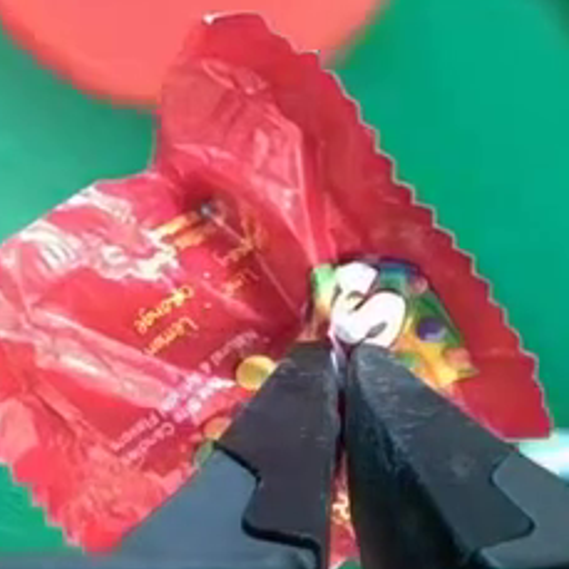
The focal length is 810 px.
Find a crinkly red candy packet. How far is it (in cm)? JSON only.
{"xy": [95, 344], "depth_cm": 10.3}
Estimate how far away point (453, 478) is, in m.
0.069
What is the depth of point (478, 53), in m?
0.280
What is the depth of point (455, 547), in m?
0.061
